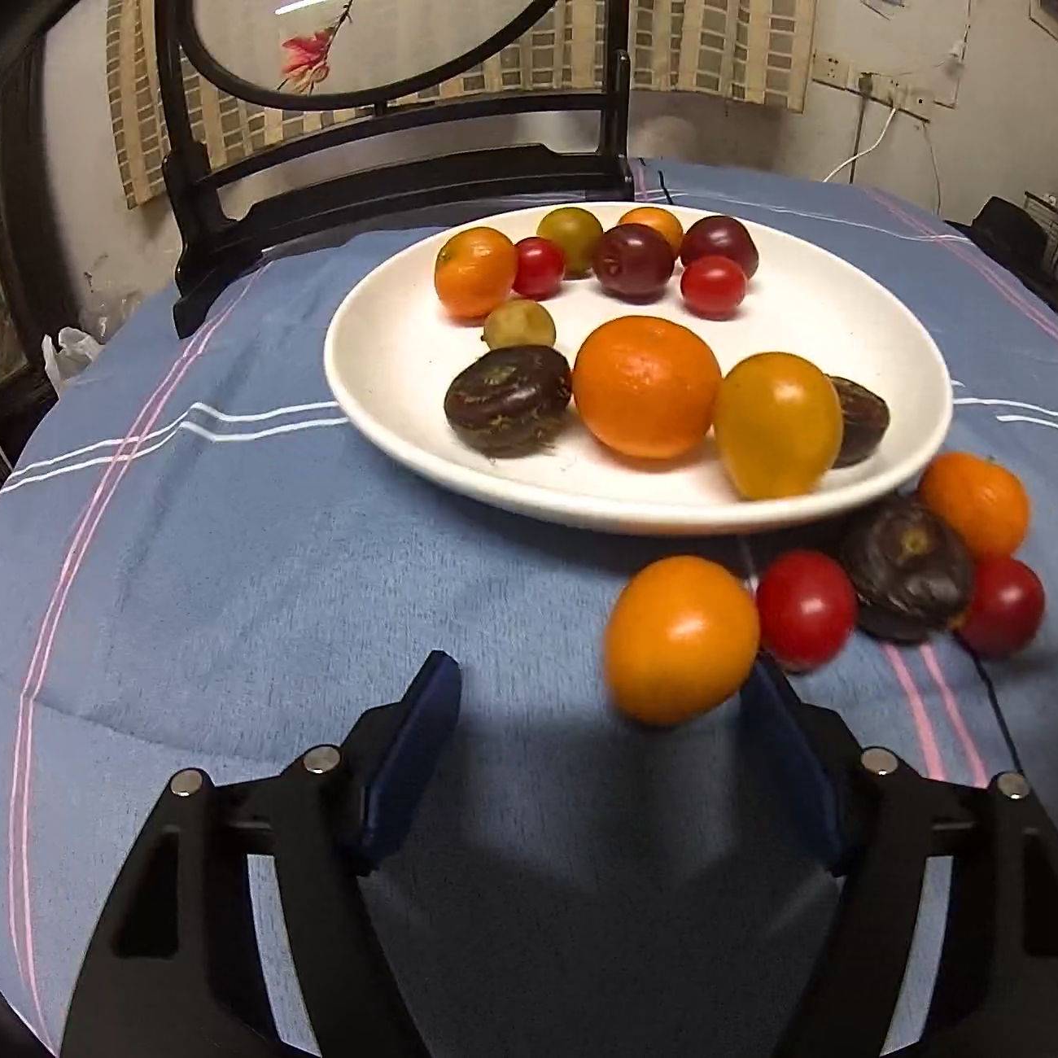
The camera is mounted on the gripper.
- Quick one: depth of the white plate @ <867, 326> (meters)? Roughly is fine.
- roughly 0.20 meters
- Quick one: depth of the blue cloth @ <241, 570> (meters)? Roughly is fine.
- roughly 0.13 meters
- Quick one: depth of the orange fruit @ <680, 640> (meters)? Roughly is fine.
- roughly 0.10 meters
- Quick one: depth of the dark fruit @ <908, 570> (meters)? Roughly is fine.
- roughly 0.11 meters
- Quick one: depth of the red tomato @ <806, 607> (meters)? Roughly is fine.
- roughly 0.11 meters
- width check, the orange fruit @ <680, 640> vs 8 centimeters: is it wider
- no
